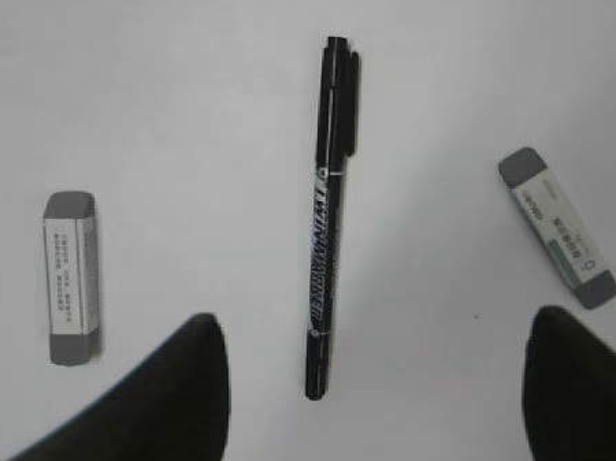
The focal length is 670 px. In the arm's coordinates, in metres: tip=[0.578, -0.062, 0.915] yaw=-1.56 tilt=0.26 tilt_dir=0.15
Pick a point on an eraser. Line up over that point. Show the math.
Eraser: at (70, 214)
Spot straight below the gripper: (388, 229)
Gap right in the picture ≈ -0.118 m
Gap up in the picture ≈ 0.007 m
Picture right, in the arm's axes = (cos(yaw), sin(yaw)) = (cos(-1.56), sin(-1.56)) = (0.011, -1.000)
Picture up, in the arm's axes = (-sin(yaw), cos(yaw)) = (1.000, 0.011)
Move = gap right × picture right + gap up × picture up = -0.118 × (0.011, -1.000) + 0.007 × (1.000, 0.011) = (0.006, 0.118) m
New position = tip + move = (0.578, -0.062) + (0.006, 0.118) = (0.584, 0.056) m
Length of the move = √(0.006² + 0.118²) = 0.118 m
Lined up before moving (within 0.02 m)? 0.118 ≥ 0.02, so no
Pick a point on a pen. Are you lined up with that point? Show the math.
Pen: at (340, 69)
Spot straight below the gripper: (388, 229)
Gap right in the picture ≈ -0.017 m
Gap up in the picture ≈ 0.060 m
Picture right, in the arm's axes = (cos(yaw), sin(yaw)) = (cos(-1.56), sin(-1.56)) = (0.011, -1.000)
Picture up, in the arm's axes = (-sin(yaw), cos(yaw)) = (1.000, 0.011)
Move = gap right × picture right + gap up × picture up = -0.017 × (0.011, -1.000) + 0.060 × (1.000, 0.011) = (0.060, 0.018) m
New position = tip + move = (0.578, -0.062) + (0.060, 0.018) = (0.638, -0.044) m
Length of the move = √(0.060² + 0.018²) = 0.063 m
Lined up (within 0.02 m)? 0.063 ≥ 0.02, so no
